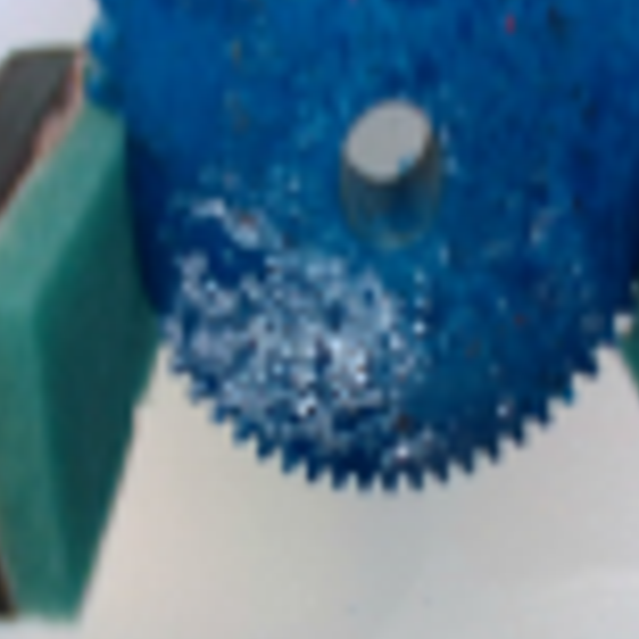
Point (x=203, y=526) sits 0.289 m from the camera.
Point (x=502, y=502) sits 0.286 m from the camera.
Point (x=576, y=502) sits 0.287 m from the camera.
